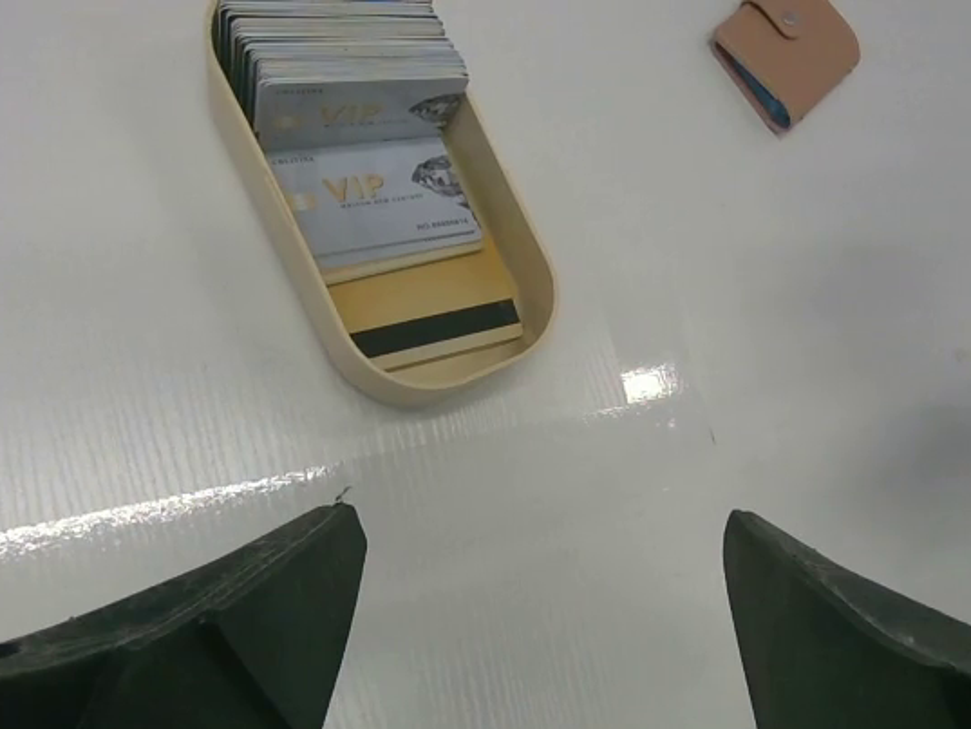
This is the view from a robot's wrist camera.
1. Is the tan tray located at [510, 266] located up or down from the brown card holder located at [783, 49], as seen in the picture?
down
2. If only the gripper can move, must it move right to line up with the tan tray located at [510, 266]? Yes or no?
no
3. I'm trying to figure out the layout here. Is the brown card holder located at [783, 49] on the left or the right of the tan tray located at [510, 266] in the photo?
right
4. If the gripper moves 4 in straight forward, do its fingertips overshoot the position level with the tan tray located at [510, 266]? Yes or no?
no
